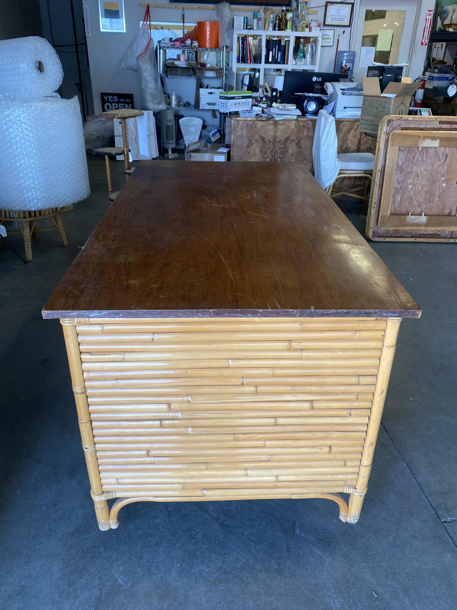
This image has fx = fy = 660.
> From end to end, how long is the cardboard box at pixel (383, 102)?
0.52 m
> Quick one: is the cardboard box at pixel (383, 102) under 0.2 m wide? Yes or no?
no
> What's the distance from my viewpoint to the cardboard box at pixel (383, 102)?
4.81 m
